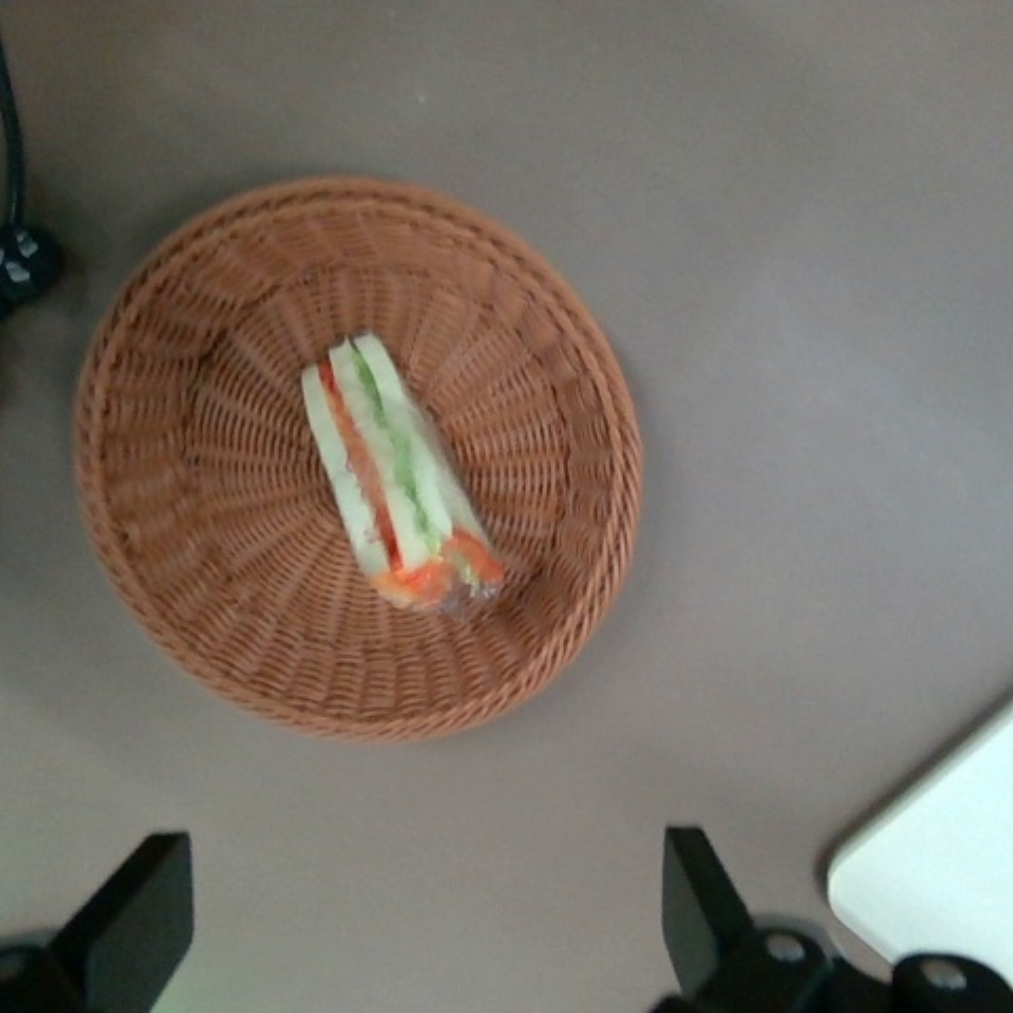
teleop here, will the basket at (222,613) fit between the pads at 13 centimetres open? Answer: No.
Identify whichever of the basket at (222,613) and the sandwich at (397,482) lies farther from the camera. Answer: The basket.
